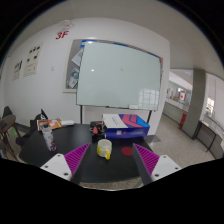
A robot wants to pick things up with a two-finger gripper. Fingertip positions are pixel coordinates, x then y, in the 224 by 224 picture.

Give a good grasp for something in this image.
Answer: [[41, 129], [52, 128]]

